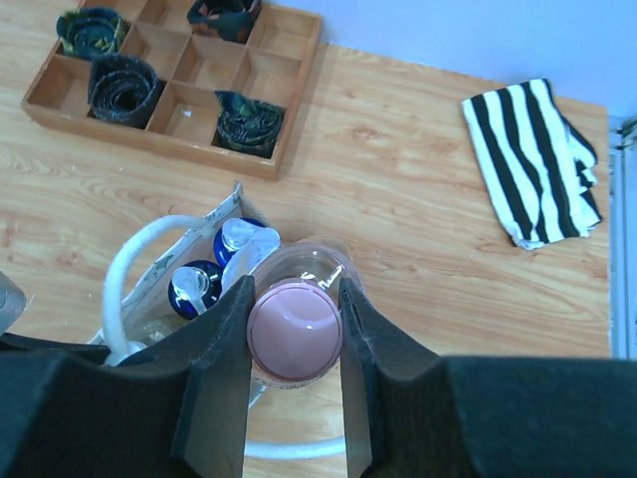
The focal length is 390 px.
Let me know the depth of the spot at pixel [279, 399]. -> 44.6 centimetres.
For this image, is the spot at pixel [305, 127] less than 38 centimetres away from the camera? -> Nope.
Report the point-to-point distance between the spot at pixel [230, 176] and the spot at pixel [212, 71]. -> 18.0 centimetres.
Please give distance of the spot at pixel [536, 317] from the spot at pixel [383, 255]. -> 21.0 centimetres.
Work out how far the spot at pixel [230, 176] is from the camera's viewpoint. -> 53.4 centimetres.
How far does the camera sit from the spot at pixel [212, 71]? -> 58.4 centimetres.
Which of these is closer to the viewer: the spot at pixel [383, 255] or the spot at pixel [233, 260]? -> The spot at pixel [233, 260].
